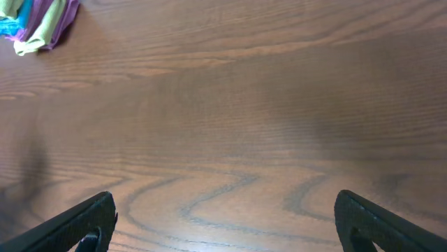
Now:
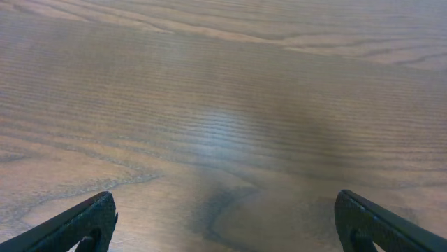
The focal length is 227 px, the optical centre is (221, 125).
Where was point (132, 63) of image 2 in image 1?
[213, 97]
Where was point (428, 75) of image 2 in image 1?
out of view
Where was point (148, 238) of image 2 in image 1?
[260, 218]
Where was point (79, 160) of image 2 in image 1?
[205, 176]
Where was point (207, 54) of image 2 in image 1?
[266, 72]
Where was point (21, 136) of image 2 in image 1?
[168, 166]
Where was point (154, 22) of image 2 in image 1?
[218, 56]
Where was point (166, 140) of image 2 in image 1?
[254, 151]
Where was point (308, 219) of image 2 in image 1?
[372, 193]
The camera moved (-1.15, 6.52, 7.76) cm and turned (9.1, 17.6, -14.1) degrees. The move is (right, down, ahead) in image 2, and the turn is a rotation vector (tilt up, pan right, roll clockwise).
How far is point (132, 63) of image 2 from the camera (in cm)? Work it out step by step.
In image 1: (213, 97)
Lens distortion: small
Without the rotation = (213, 97) rotated by (-9.1, -17.6, 14.1) degrees = (144, 122)
Parallax in y = 122 - 63 = 59 px
Pixels from centre = 122 - 125 = -3 px
Depth = (focal length * move down - pixels from centre * move ahead) / parallax = (227 * 6.52 - (-3) * 7.76) / 59 = (1480.04 - (-23.28)) / 59 = 1503.32 / 59 = 25.5 cm
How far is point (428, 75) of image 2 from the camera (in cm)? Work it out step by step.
In image 1: out of view, so can't triangulate
Depth by eye ~ 27.5 cm
